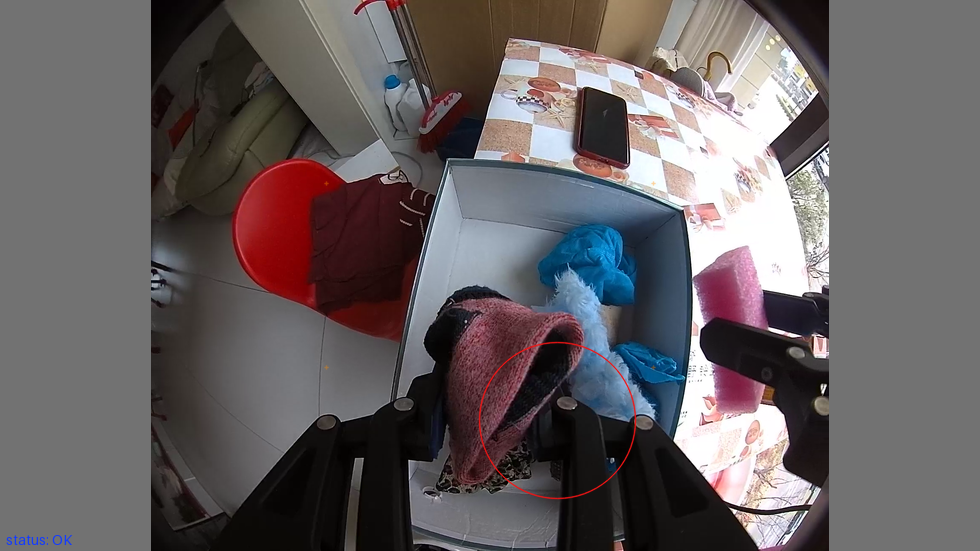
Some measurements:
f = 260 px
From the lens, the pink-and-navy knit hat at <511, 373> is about 72 millimetres away.
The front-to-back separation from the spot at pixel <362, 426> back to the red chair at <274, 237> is 347 millimetres.
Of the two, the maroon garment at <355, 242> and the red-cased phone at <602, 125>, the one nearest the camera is the red-cased phone.
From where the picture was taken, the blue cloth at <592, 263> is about 189 millimetres away.
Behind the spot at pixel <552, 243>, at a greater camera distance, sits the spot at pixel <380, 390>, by 540 millimetres.
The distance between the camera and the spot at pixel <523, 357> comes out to 74 millimetres.
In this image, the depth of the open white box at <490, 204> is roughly 237 millimetres.
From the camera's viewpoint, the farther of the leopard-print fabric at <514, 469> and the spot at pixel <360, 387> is the spot at pixel <360, 387>.
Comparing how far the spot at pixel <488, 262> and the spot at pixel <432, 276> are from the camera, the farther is the spot at pixel <488, 262>.
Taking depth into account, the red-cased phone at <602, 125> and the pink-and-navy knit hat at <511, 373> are 365 millimetres apart.
